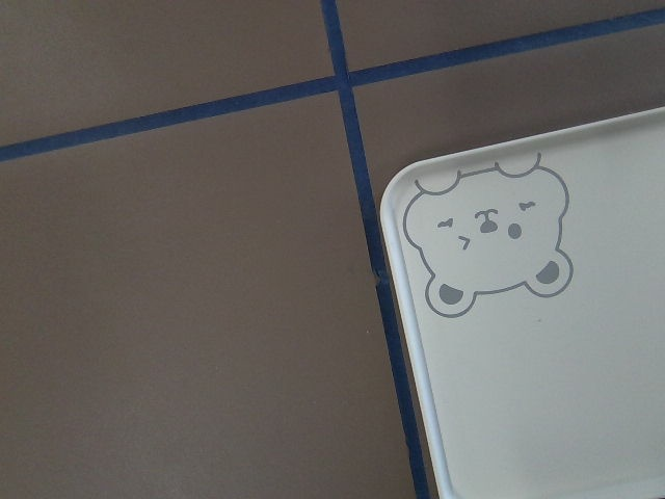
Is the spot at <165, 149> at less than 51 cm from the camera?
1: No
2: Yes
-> 2
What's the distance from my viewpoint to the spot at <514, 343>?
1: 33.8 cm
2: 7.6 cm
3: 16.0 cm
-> 1
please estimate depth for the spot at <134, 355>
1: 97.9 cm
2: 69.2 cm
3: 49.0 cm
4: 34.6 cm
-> 4
